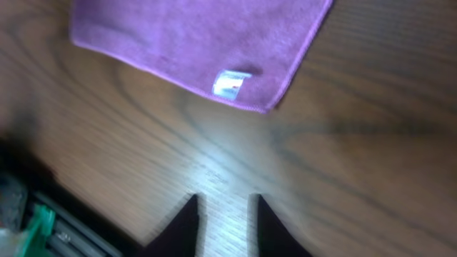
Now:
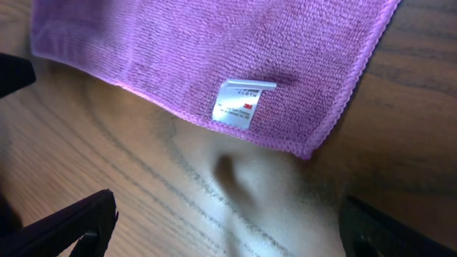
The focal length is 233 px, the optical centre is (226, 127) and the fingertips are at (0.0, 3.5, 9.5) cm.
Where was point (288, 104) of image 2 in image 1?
[257, 86]
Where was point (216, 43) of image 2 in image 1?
[217, 48]
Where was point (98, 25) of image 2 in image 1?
[132, 28]
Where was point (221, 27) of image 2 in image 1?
[220, 39]
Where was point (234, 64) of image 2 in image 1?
[228, 62]
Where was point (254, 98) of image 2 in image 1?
[239, 82]
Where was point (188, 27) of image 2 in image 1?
[198, 36]
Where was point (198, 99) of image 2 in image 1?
[206, 82]
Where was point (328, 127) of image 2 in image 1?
[277, 99]
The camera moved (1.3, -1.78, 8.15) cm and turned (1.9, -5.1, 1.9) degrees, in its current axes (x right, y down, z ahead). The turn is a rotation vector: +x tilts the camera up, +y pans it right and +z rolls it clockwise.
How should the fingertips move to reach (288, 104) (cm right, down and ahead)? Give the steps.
Same point in image 1: (257, 86)
Lens distortion: small
Corrected for the turn = (257, 86) rotated by (-1.9, 5.1, -1.9) degrees = (277, 92)
Parallax in y = 92 − 104 = -12 px
Pixels from centre = 92 − 127 = -35 px
Depth = (focal length × move down − pixels from centre × move ahead) / parallax = (233 × (-1.78) − (-35) × 8.15) / (-12) = (-414.74 − (-285.25)) / (-12) = -129.49 / (-12) = 10.8 cm
Right of the camera = (x − centre x) × depth / focal length = (288 − 226) × 10.8 / 233 = 2.9 cm
Down from the camera = (y − centre y) × depth / focal length = (104 − 127) × 10.8 / 233 = -1.1 cm
Offset = (right, down, depth) − fingertips = (2.9, -1.1, 10.8) − (0.0, 3.5, 9.5) = (2.9, -4.6, 1.3) cm
Would closing now pinch that exact spot? no
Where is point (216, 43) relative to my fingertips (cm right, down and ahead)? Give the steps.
Same point in image 1: (217, 48)
Lens distortion: small, but the point shifts too little to triangulate reliably
Depth by eye ≈ 11.9 cm
Right of the camera = (x − centre x) × depth / focal length = (216 − 226) × 11.9 / 233 = -0.5 cm
Down from the camera = (y − centre y) × depth / focal length = (43 − 127) × 11.9 / 233 = -4.3 cm
Offset = (right, down, depth) − fingertips = (-0.5, -4.3, 11.9) − (0.0, 3.5, 9.5) = (-0.5, -7.8, 2.4) cm
Would closing now pinch that exact spot? no
